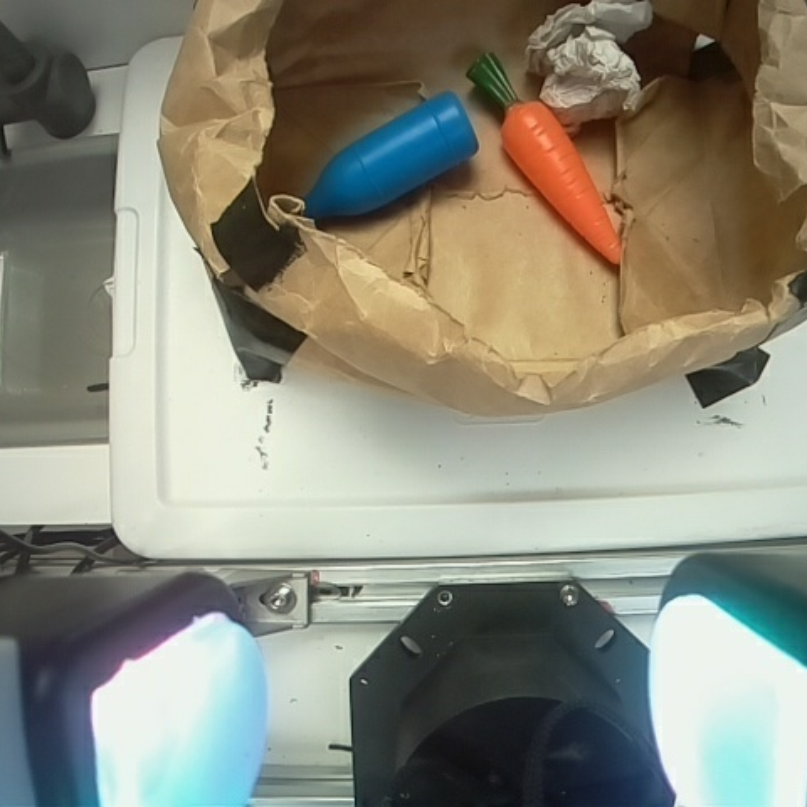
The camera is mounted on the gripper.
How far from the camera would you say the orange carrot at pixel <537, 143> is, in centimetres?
It's about 27.2cm away.

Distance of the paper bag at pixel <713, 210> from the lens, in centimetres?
Roughly 28.8cm.

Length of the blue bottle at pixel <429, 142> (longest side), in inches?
Looks like 3.6in.

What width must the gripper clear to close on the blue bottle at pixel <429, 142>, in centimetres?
About 3.3cm, judging by the image.

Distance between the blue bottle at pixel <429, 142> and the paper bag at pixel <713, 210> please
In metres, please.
Close to 0.155m.

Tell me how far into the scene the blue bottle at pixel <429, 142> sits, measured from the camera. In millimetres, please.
Close to 264mm.

